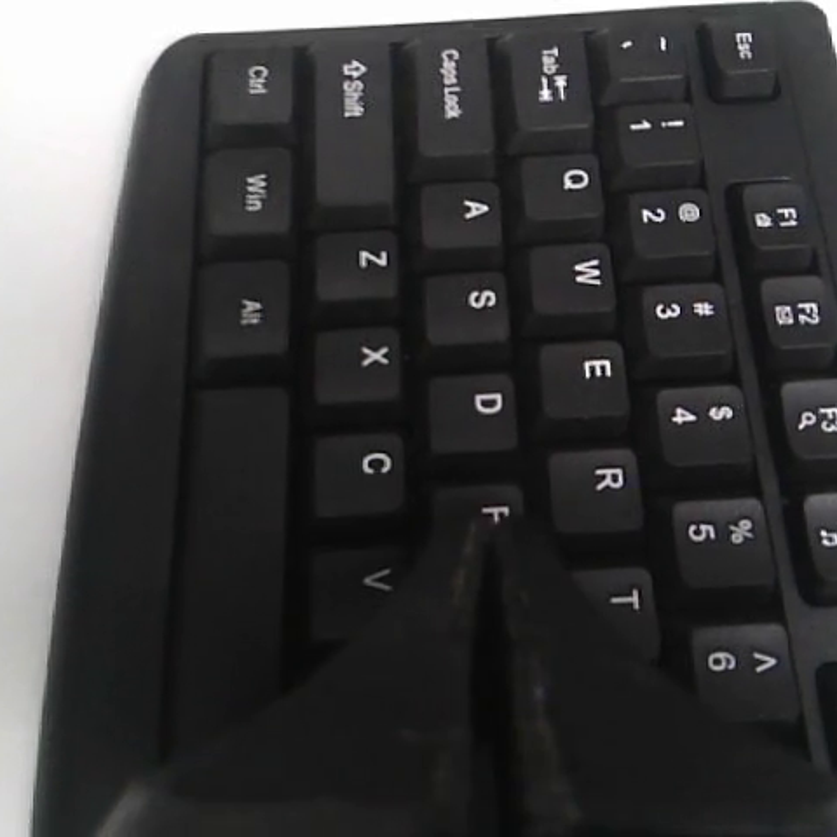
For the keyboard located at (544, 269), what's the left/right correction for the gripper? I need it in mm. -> 11 millimetres to the right.
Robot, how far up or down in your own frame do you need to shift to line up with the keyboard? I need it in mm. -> 39 millimetres up.
